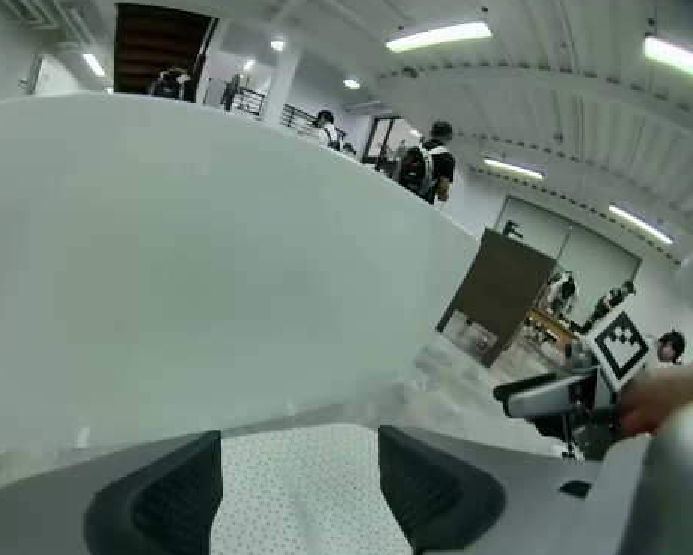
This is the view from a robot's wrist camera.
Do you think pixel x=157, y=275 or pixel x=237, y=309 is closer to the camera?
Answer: Pixel x=157, y=275.
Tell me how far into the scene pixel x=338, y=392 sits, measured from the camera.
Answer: Roughly 23.3in.
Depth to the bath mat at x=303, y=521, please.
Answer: Roughly 10.7in.
